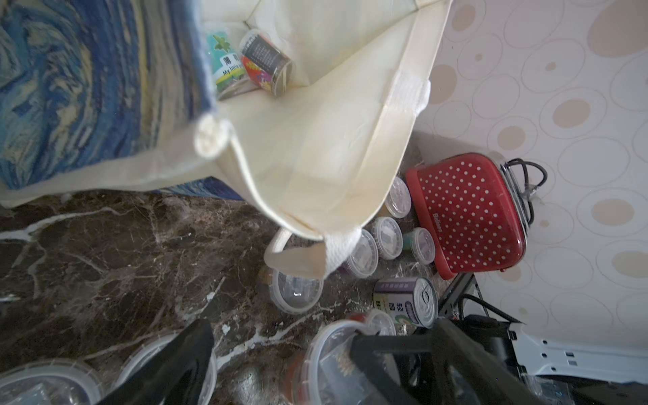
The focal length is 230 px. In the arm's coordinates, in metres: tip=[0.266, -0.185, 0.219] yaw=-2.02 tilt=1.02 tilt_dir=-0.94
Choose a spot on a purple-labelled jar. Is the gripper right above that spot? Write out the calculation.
Purple-labelled jar: pixel (406, 301)
Where the gripper would land: (203, 311)
Offset right in the image ≈ 0.285 m
Offset up in the image ≈ 0.009 m
Image right, in the arm's axes = (cos(yaw), sin(yaw)) = (cos(-2.02), sin(-2.02)) = (-0.434, -0.901)
Image up, in the arm's axes = (-sin(yaw), cos(yaw)) = (0.901, -0.434)
Move = offset right × image right + offset up × image up = 0.285 × (-0.434, -0.901) + 0.009 × (0.901, -0.434) = (-0.116, -0.261) m
Target = tip + move = (0.266, -0.185) + (-0.116, -0.261) = (0.150, -0.446) m
Distance to move = √((-0.116)² + (-0.261)²) = 0.286 m
Lined up (within 0.02 m)? 0.286 ≥ 0.02, so no
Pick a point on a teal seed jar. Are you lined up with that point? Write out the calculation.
Teal seed jar: pixel (224, 59)
Where the gripper would land: (203, 311)
Offset right in the image ≈ -0.039 m, ignoring height (the point only appears right of the landing spot because of the viewpoint)
Offset up in the image ≈ 0.269 m
Image right, in the arm's axes = (cos(yaw), sin(yaw)) = (cos(-2.02), sin(-2.02)) = (-0.434, -0.901)
Image up, in the arm's axes = (-sin(yaw), cos(yaw)) = (0.901, -0.434)
Move = offset right × image right + offset up × image up = -0.039 × (-0.434, -0.901) + 0.269 × (0.901, -0.434) = (0.259, -0.082) m
Target = tip + move = (0.266, -0.185) + (0.259, -0.082) = (0.525, -0.267) m
Distance to move = √(0.259² + (-0.082)²) = 0.272 m
Lined up (within 0.02 m)? 0.272 ≥ 0.02, so no
